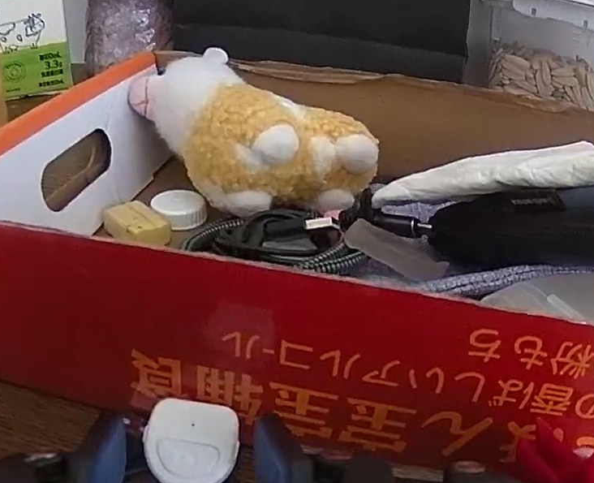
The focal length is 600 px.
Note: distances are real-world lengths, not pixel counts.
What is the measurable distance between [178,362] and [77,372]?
0.039 meters

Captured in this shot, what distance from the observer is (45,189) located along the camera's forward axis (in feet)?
0.833

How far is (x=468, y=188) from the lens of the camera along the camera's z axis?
0.227m

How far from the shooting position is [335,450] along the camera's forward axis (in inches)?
6.82

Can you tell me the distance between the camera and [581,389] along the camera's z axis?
0.470 feet

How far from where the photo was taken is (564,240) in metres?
0.191

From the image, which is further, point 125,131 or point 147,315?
point 125,131

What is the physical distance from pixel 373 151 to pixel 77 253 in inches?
7.33

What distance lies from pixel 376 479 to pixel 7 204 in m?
0.192

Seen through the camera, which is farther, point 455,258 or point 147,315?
point 455,258

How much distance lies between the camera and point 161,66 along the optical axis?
360mm

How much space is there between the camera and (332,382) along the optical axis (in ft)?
0.521

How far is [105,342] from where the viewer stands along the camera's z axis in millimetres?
170

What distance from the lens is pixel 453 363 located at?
14.7 cm

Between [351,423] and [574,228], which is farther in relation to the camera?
[574,228]

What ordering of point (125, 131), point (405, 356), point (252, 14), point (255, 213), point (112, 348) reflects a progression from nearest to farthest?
point (405, 356)
point (112, 348)
point (255, 213)
point (125, 131)
point (252, 14)

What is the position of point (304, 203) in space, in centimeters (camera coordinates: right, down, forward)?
(0.4, -1.9, 30.5)

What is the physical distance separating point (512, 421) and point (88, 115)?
0.776 feet

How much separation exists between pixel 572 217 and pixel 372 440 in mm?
99

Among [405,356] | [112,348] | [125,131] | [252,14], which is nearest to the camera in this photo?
[405,356]

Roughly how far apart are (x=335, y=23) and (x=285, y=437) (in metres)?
0.425

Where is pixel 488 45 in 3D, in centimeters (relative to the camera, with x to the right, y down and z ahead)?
(16.4, -16.3, 47.1)

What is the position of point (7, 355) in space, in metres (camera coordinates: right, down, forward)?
(-0.098, 0.039, 0.186)
